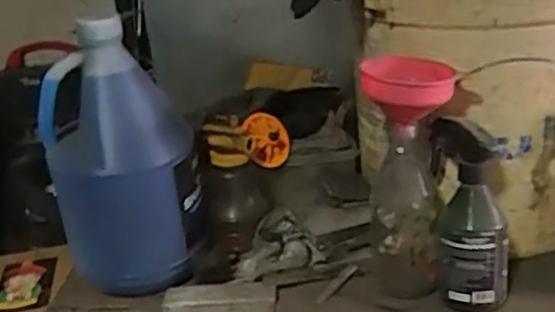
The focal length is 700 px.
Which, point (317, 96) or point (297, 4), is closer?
point (297, 4)

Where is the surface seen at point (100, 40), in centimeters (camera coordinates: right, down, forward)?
(-16.3, -10.7, 65.4)

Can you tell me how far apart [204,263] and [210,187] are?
0.08m

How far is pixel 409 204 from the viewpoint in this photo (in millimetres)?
640

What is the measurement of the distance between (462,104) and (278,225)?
24.2 cm

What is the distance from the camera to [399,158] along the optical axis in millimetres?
642

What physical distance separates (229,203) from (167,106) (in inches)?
4.92

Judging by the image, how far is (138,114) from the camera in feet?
2.26

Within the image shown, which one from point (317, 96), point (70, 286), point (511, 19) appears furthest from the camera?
point (317, 96)

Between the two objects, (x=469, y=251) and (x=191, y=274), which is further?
(x=191, y=274)

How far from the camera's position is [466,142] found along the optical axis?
0.63 metres

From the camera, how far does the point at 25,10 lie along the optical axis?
49.21 inches

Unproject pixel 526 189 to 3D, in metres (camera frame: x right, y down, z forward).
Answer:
(0.248, 0.034, 0.693)

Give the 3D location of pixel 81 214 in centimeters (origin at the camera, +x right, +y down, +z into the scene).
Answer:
(-19.5, 5.8, 70.2)

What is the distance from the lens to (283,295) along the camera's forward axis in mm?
699

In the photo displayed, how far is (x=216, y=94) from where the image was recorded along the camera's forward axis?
39.71 inches

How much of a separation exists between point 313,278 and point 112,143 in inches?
9.66

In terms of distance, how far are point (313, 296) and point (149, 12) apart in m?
0.48

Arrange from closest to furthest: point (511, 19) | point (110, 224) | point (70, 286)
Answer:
point (511, 19)
point (110, 224)
point (70, 286)

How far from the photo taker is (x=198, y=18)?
3.168 feet

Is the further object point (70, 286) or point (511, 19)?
point (70, 286)

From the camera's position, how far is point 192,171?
72.1cm

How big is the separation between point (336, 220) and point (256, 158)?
112 millimetres
